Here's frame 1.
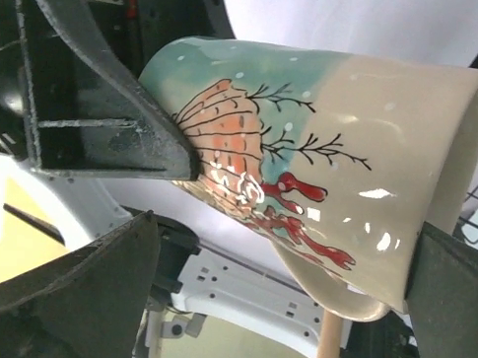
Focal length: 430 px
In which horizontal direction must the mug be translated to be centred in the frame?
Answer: left
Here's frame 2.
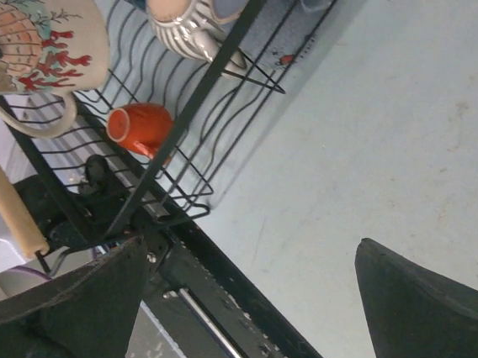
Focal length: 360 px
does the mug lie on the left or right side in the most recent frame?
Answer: left
